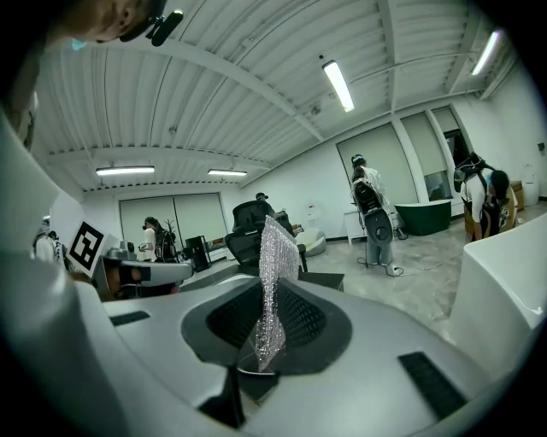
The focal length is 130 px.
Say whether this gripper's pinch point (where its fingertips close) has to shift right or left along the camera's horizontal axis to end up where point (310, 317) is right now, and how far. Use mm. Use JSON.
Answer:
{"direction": "right", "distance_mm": 31}

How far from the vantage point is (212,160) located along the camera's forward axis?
2875mm

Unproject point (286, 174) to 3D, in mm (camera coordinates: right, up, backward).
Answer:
(489, 1324, -4149)

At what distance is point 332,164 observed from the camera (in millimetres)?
3229

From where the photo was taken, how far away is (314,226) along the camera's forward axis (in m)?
3.694

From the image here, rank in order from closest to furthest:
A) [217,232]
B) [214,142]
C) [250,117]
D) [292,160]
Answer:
[250,117] < [214,142] < [292,160] < [217,232]

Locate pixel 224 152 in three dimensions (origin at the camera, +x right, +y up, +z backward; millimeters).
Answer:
(-1207, 1581, -2992)

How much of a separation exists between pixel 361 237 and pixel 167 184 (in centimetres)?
586.8

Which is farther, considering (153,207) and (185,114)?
(153,207)

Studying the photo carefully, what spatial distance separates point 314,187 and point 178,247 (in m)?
4.699

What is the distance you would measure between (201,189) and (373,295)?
524.4 cm

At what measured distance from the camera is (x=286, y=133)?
9.322 feet

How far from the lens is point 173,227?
363.6 centimetres

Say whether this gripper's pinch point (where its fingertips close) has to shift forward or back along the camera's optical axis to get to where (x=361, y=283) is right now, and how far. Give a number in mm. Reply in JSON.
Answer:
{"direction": "forward", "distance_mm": 1178}

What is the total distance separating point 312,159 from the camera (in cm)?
356.0

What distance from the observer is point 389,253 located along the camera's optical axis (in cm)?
134.3

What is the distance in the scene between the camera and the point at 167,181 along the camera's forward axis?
337.4 centimetres

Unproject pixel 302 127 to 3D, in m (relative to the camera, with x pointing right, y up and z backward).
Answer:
(0.741, 2.080, -2.707)

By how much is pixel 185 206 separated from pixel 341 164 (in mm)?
5034

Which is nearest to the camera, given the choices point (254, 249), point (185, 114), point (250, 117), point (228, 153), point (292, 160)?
point (254, 249)

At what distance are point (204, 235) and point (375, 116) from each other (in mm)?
6111

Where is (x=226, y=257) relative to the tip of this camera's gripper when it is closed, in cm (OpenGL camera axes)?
(-165.6, -150.4, -431.2)

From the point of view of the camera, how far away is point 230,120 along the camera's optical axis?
2.004 metres

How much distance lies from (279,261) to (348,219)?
3.054 metres

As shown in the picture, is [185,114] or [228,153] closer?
[185,114]

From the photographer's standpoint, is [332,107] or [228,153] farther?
[228,153]

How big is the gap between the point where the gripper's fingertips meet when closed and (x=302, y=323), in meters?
0.051
